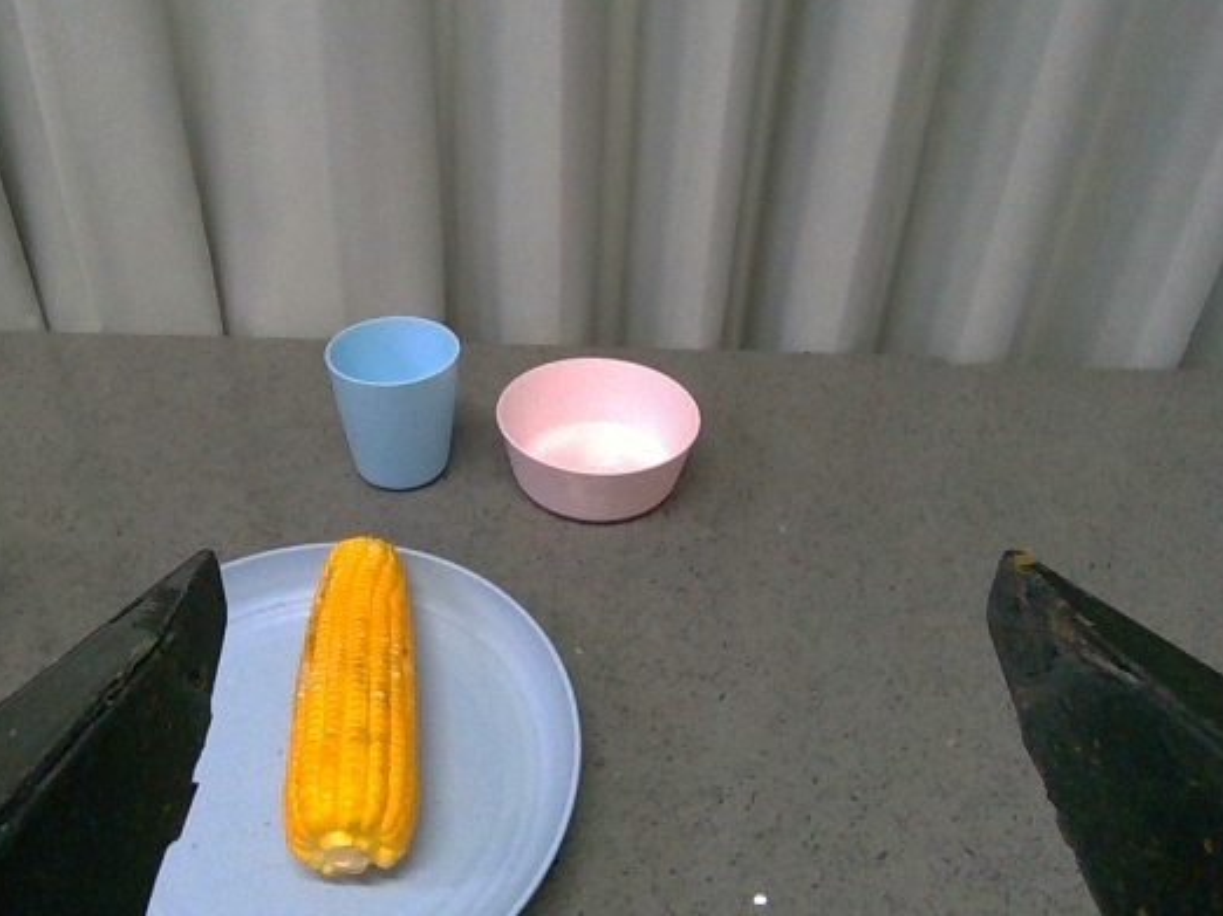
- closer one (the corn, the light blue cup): the corn
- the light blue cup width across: 2.6 inches
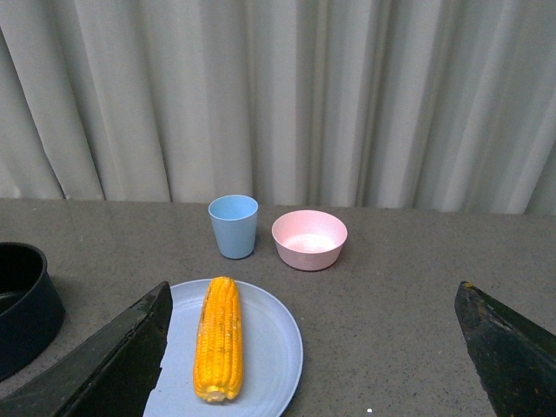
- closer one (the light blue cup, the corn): the corn
